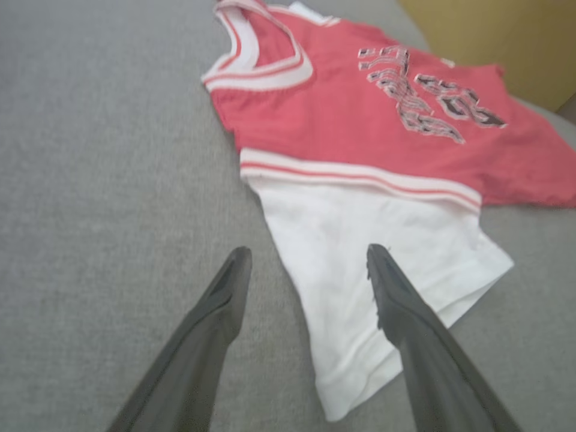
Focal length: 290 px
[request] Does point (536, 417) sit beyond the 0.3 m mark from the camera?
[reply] No.
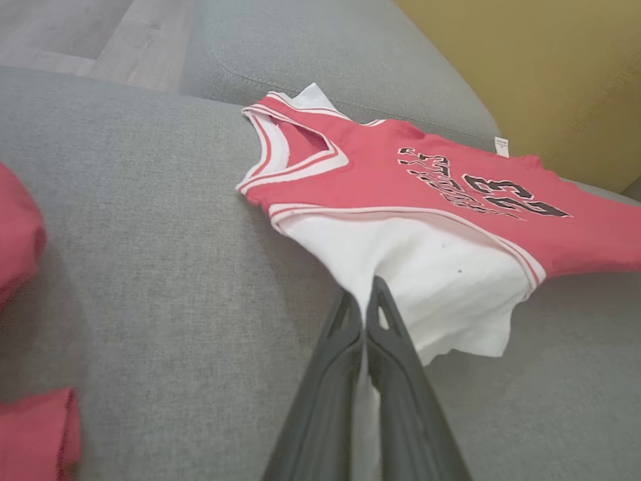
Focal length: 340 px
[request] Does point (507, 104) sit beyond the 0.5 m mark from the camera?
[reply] Yes.
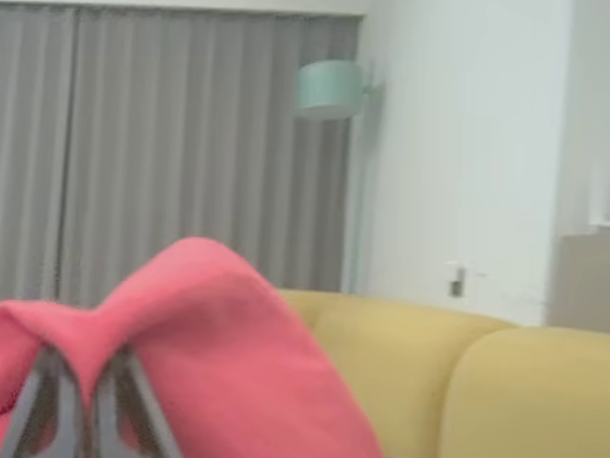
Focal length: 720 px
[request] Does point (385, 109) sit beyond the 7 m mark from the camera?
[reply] No.
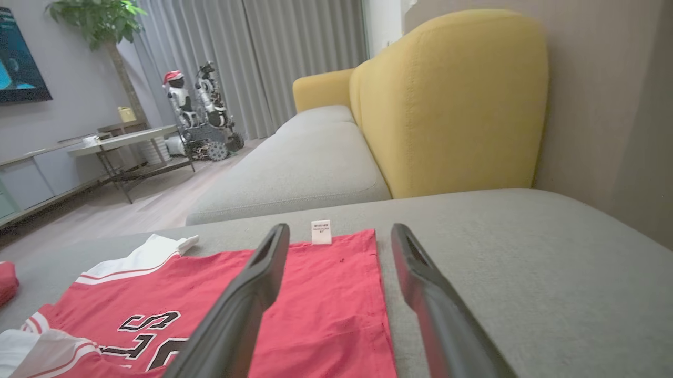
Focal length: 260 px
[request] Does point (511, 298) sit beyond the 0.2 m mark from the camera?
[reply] Yes.
